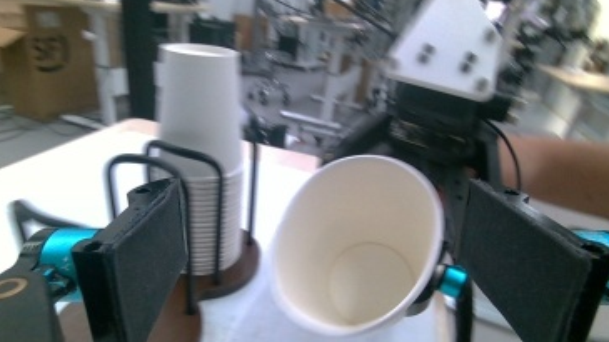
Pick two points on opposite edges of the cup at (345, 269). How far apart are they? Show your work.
Physical span: about 8.4 cm
Endpoints: (318, 331), (396, 160)
Span in pixels = sqrt((396 - 318)^2 + (331 - 160)^2) = 188 px
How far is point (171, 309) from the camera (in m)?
0.28
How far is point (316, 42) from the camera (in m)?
4.87
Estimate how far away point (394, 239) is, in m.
0.18
